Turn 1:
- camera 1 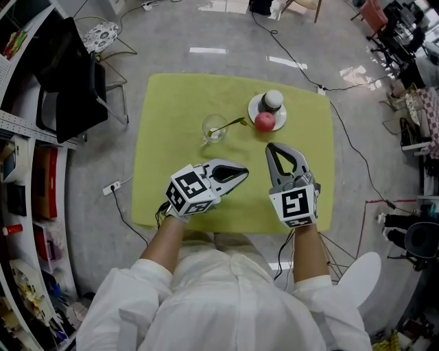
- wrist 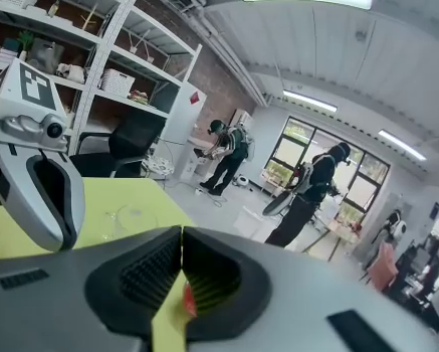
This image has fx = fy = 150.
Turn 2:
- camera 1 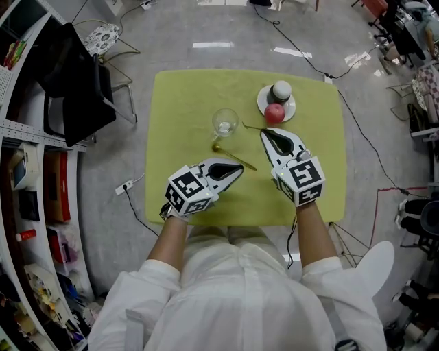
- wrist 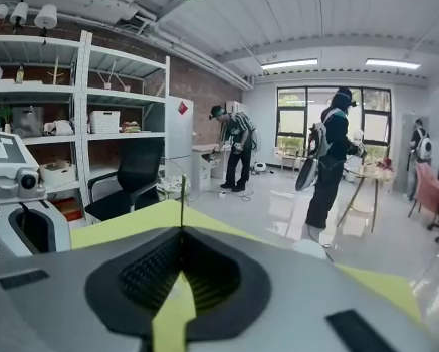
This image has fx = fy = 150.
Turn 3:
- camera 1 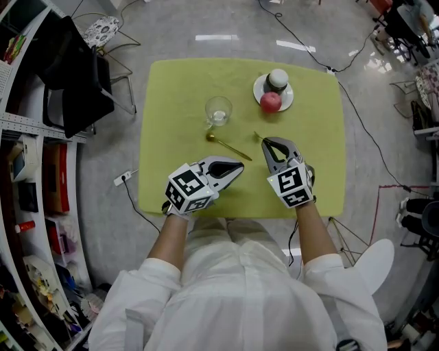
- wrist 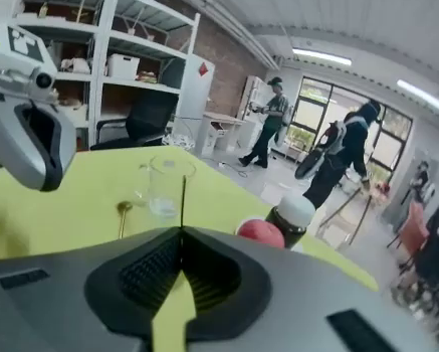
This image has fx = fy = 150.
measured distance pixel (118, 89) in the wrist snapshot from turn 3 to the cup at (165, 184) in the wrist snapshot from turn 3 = 1.93 m
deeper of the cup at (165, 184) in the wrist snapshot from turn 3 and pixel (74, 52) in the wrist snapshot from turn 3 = Pixel (74, 52) in the wrist snapshot from turn 3
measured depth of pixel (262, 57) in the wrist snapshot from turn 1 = 2.50 m
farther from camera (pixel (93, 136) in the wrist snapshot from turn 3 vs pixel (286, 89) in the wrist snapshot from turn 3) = Pixel (286, 89) in the wrist snapshot from turn 3
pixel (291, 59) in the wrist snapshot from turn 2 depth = 2.94 m
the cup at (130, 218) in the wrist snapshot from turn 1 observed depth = 0.27 m
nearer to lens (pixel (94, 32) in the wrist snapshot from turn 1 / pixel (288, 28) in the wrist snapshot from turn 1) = Pixel (94, 32) in the wrist snapshot from turn 1
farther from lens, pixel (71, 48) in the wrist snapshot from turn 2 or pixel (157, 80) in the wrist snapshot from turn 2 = Pixel (157, 80) in the wrist snapshot from turn 2
